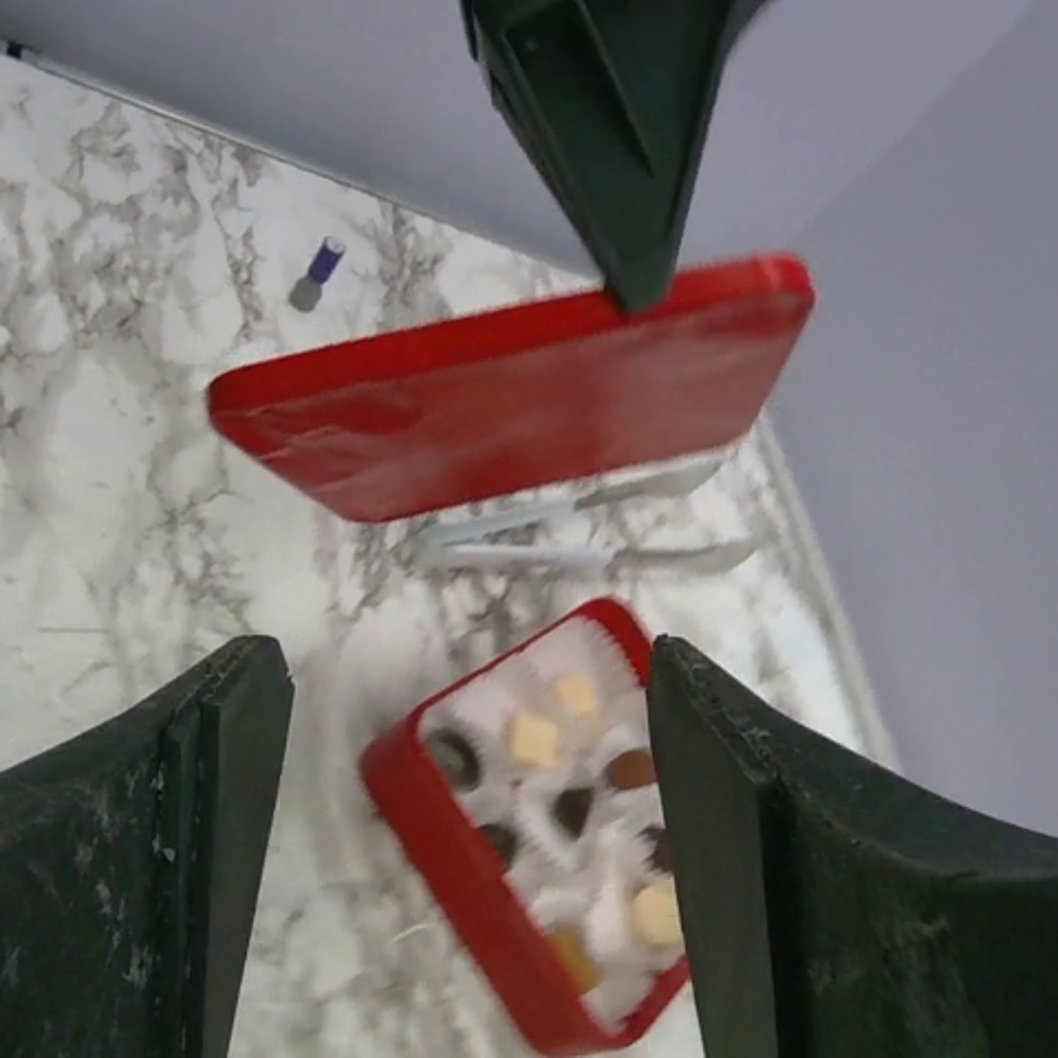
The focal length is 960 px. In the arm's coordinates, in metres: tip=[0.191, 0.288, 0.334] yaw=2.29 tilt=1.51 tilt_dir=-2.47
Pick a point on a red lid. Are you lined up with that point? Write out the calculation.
Red lid: at (501, 402)
Spot straight below the gripper: (11, 990)
Gap right in the picture: about 0.052 m
Gap up in the picture: about 0.132 m
Picture right, in the arm's axes = (cos(yaw), sin(yaw)) = (cos(2.29), sin(2.29)) = (-0.659, 0.752)
Picture up, in the arm's axes = (-sin(yaw), cos(yaw)) = (-0.752, -0.659)
Move = gap right * picture right + gap up * picture up = 0.052 * (-0.659, 0.752) + 0.132 * (-0.752, -0.659) = (-0.134, -0.048) m
Target = tip + move = (0.191, 0.288) + (-0.134, -0.048) = (0.057, 0.240) m
Distance to move = sqrt((-0.134)^2 + (-0.048)^2) = 0.142 m
Lined up (within 0.02 m)? 0.142 >= 0.02, so no
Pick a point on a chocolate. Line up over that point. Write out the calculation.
Chocolate: at (571, 805)
Spot straight below the gripper: (11, 990)
Gap right in the picture: about 0.256 m
Gap up in the picture: about 0.116 m
Picture right, in the arm's axes = (cos(yaw), sin(yaw)) = (cos(2.29), sin(2.29)) = (-0.659, 0.752)
Picture up, in the arm's axes = (-sin(yaw), cos(yaw)) = (-0.752, -0.659)
Move = gap right * picture right + gap up * picture up = 0.256 * (-0.659, 0.752) + 0.116 * (-0.752, -0.659) = (-0.256, 0.116) m
Target = tip + move = (0.191, 0.288) + (-0.256, 0.116) = (-0.065, 0.404) m
Distance to move = sqrt((-0.256)^2 + 0.116^2) = 0.281 m
Lined up already (within 0.02 m)? 0.281 >= 0.02, so no
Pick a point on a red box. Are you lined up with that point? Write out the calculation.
Red box: at (455, 860)
Spot straight below the gripper: (11, 990)
Gap right in the picture: about 0.169 m
Gap up in the picture: about 0.066 m
Picture right, in the arm's axes = (cos(yaw), sin(yaw)) = (cos(2.29), sin(2.29)) = (-0.659, 0.752)
Picture up, in the arm's axes = (-sin(yaw), cos(yaw)) = (-0.752, -0.659)
Move = gap right * picture right + gap up * picture up = 0.169 * (-0.659, 0.752) + 0.066 * (-0.752, -0.659) = (-0.161, 0.084) m
Target = tip + move = (0.191, 0.288) + (-0.161, 0.084) = (0.030, 0.372) m
Distance to move = sqrt((-0.161)^2 + 0.084^2) = 0.182 m
Lined up (within 0.02 m)? 0.182 >= 0.02, so no
